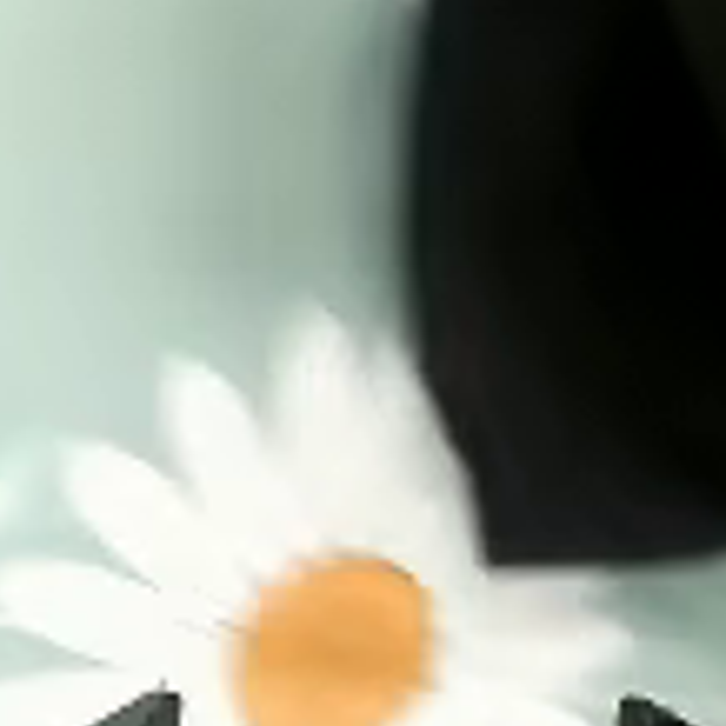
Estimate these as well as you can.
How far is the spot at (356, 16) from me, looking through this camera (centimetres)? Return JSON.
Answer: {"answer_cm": 26.1}
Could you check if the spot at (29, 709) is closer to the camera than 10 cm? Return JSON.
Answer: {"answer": false}
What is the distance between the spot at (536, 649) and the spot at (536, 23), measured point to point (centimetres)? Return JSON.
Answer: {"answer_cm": 11.1}
